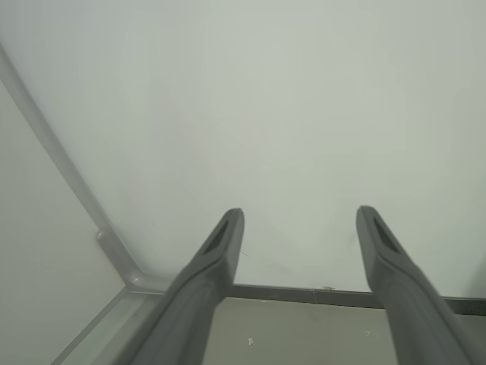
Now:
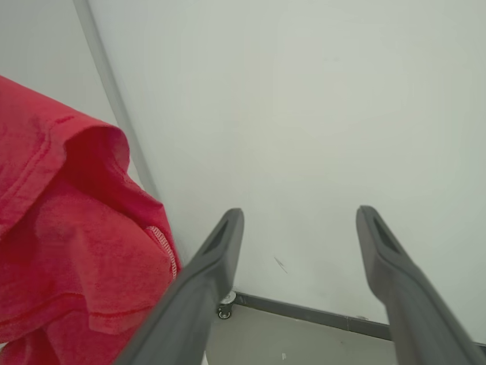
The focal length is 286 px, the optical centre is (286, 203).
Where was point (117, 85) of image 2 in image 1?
[11, 64]
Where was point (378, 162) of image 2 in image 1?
[318, 114]
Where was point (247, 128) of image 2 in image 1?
[166, 94]
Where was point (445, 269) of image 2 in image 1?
[406, 225]
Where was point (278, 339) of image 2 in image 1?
[245, 325]
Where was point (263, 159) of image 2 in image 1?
[192, 129]
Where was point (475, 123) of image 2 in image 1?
[418, 50]
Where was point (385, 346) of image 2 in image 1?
[356, 315]
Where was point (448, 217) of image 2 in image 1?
[401, 167]
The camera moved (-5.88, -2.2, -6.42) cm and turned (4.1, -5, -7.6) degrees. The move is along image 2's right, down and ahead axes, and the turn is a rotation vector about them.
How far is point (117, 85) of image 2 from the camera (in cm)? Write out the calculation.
Same point in image 1: (11, 64)
Lens distortion: too large to triangulate
Estimated depth ≈ 67.3 cm
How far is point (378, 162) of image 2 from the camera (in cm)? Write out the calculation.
Same point in image 1: (318, 114)
Lens distortion: small
With the camera's turn undone = (318, 114) rotated by (-4.1, 5, 7.6) degrees = (353, 141)
Parallax in x = 353 - 378 = -25 px
Pixels from centre = 353 - 286 = 67 px
Depth = (focal length · move right - pixels from centre · move ahead) / parallax = (286 · (-5.88) - 67 · (-6.42)) / (-25) = (-1681.68 - (-430.14)) / (-25) = -1251.54 / (-25) = 50.1 cm
